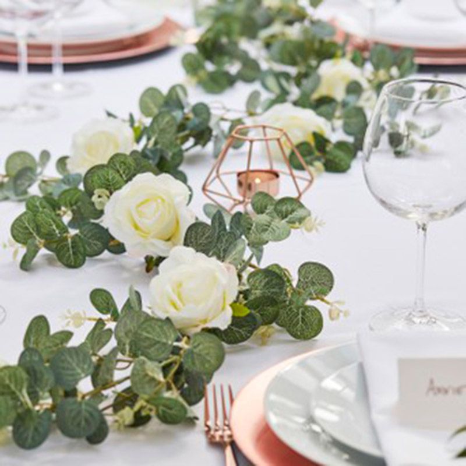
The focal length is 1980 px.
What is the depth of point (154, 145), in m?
2.004
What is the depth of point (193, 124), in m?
2.091
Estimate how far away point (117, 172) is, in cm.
180.5
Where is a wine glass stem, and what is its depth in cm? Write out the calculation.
Position in the image: (420, 274)
Edges: (418, 321), (422, 223)
Size in the image = √((422 − 418)² + (321 − 223)²) = 98 px
True size ≈ 8.2 cm
Distance from the camera = focal length × true size / size in the image = 1980 × 8.2 / 98 = 165.7 cm
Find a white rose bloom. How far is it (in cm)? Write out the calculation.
Position in the image: (149, 214)
Edges: (110, 232), (188, 196)
Size in the image = √((188 − 110)² + (232 − 196)²) = 86 px
True size ≈ 7.6 cm
Distance from the camera = focal length × true size / size in the image = 1980 × 7.6 / 86 = 175.0 cm
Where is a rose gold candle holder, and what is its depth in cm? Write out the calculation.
Position in the image: (259, 173)
Edges: (203, 185), (300, 154)
Size in the image = √((300 − 203)² + (185 − 154)²) = 102 px
True size ≈ 10.3 cm
Distance from the camera = focal length × true size / size in the image = 1980 × 10.3 / 102 = 199.9 cm
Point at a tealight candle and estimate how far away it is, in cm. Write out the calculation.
Position in the image: (258, 182)
Edges: (237, 183), (279, 181)
Size in the image = √((279 − 237)² + (183 − 181)²) = 42 px
True size ≈ 4.1 cm
Distance from the camera = focal length × true size / size in the image = 1980 × 4.1 / 42 = 193.3 cm
